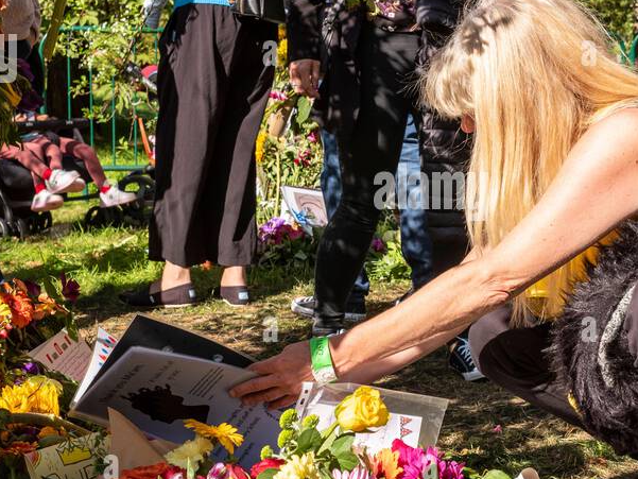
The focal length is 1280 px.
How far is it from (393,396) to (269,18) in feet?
7.99

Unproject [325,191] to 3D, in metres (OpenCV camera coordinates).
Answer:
(0.03, -0.20, 5.38)

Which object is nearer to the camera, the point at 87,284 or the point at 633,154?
the point at 633,154

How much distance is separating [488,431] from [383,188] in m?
0.93

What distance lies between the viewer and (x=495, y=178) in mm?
2433

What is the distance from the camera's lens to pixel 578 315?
238 centimetres

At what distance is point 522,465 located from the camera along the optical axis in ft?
10.6

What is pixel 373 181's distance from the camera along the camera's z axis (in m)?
4.06

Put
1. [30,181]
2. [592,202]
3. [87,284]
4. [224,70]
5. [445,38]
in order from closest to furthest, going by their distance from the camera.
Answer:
[592,202] → [445,38] → [224,70] → [87,284] → [30,181]

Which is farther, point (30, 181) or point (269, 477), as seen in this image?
point (30, 181)

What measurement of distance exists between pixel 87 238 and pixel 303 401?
492cm

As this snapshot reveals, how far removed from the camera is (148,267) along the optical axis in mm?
6260

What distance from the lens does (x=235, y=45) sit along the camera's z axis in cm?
497

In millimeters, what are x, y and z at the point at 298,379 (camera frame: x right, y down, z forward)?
(-37, 267, 2446)

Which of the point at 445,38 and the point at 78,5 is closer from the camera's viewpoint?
the point at 445,38

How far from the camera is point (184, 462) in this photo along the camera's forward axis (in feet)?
7.70

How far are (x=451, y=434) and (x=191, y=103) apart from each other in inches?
80.3

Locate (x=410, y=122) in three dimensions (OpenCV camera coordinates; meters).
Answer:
(0.35, -0.44, 4.82)

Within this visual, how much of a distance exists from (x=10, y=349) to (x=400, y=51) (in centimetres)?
163

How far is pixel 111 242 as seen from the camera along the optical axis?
6947 millimetres

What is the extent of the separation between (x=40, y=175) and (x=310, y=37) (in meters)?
3.39

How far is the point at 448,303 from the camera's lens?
7.48ft

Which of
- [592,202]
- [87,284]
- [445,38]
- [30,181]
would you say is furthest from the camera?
[30,181]
